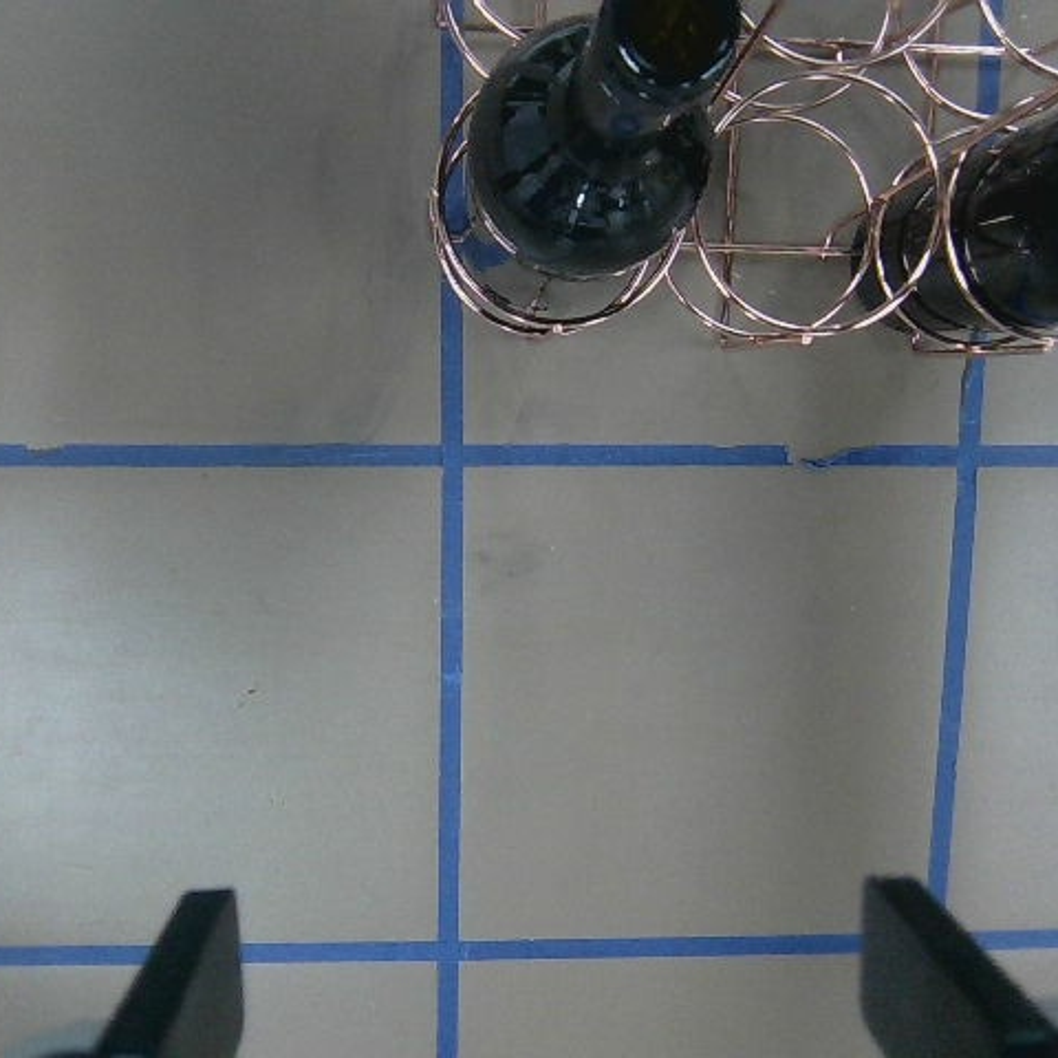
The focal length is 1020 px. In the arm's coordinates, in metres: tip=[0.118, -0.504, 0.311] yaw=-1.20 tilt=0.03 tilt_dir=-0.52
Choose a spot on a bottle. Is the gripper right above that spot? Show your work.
Bottle: at (587, 131)
Going straight down, the gripper lands at: (479, 606)
Error right in the image ≈ 0.022 m
Error up in the image ≈ 0.149 m
Image right, in the arm's axes = (cos(yaw), sin(yaw)) = (cos(-1.20), sin(-1.20)) = (0.362, -0.932)
Image up, in the arm's axes = (-sin(yaw), cos(yaw)) = (0.932, 0.362)
Move = error right · image right + error up · image up = 0.022 · (0.362, -0.932) + 0.149 · (0.932, 0.362) = (0.147, 0.033) m
Goal = tip + move = (0.118, -0.504) + (0.147, 0.033) = (0.265, -0.471) m
Distance to move = √(0.147² + 0.033²) = 0.151 m
Lined up (within 0.02 m)? 0.151 ≥ 0.02, so no
